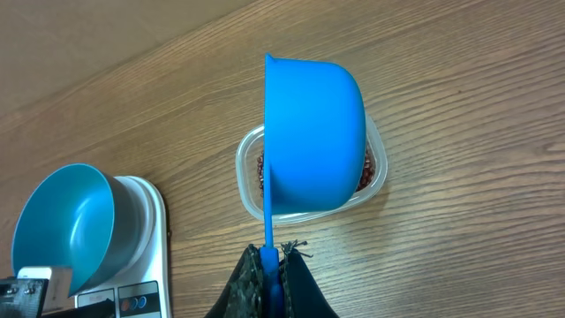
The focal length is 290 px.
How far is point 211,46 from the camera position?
502 millimetres

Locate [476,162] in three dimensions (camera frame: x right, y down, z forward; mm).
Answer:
(221, 5, 319)

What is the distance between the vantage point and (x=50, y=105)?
0.60 metres

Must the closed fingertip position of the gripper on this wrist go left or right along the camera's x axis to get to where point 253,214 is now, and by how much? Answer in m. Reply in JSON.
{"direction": "left", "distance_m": 0.028}

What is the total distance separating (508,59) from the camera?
33.9 centimetres

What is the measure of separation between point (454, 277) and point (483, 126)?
0.17m

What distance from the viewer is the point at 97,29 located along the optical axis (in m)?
0.50

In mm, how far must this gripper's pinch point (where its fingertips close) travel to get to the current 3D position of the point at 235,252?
304

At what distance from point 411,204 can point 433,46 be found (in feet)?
0.69

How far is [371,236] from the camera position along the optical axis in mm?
333

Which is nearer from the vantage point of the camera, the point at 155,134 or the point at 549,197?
the point at 549,197

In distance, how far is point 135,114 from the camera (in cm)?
51.3

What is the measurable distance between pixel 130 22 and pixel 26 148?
352 millimetres

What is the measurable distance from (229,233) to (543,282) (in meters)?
0.34

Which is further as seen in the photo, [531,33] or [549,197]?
[531,33]

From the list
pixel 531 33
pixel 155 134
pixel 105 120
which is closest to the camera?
pixel 531 33

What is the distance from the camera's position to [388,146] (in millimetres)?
356

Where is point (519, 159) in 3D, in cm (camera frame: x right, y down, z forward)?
(25.9, 0.2, 30.7)

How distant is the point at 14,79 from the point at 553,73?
2.852 feet

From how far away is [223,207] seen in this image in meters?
0.40

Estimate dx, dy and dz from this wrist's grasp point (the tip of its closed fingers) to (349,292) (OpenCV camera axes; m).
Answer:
(0.079, 0.118, 0.228)

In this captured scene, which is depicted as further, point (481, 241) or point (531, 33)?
point (531, 33)

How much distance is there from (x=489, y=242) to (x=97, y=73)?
705mm

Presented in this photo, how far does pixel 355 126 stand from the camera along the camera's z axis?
0.351 feet

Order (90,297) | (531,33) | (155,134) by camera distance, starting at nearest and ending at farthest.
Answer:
(531,33) < (90,297) < (155,134)

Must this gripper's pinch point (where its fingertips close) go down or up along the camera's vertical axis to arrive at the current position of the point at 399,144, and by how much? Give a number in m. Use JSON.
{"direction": "up", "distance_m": 0.051}

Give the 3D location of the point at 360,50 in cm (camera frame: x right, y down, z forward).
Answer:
(11.5, -15.2, 40.7)
